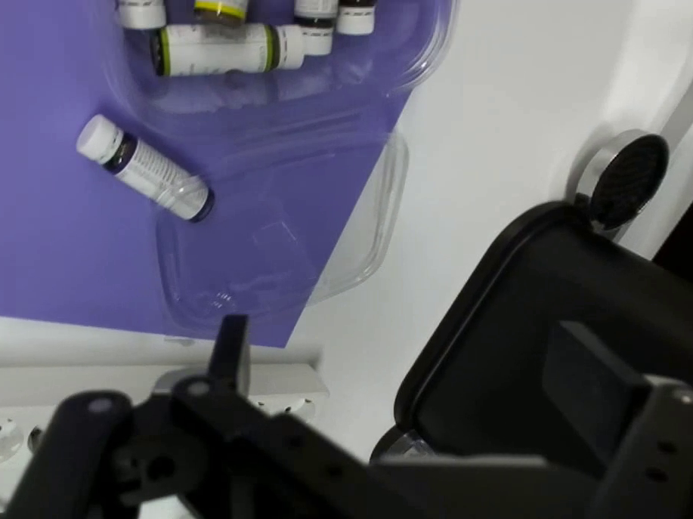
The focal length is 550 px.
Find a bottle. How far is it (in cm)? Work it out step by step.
Location: (114, 148)
Opposite edges: (83, 128), (209, 212)
Size in pixels = √((209 − 83)² + (212 − 128)²) = 151 px
True size ≈ 8.2 cm
Distance = focal length × true size / size in pixels = 550 × 8.2 / 151 = 29.9 cm
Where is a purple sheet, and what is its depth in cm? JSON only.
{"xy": [30, 242], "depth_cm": 31.4}
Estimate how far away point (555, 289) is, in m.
0.483
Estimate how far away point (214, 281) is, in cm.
38.8
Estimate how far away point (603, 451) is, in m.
0.133
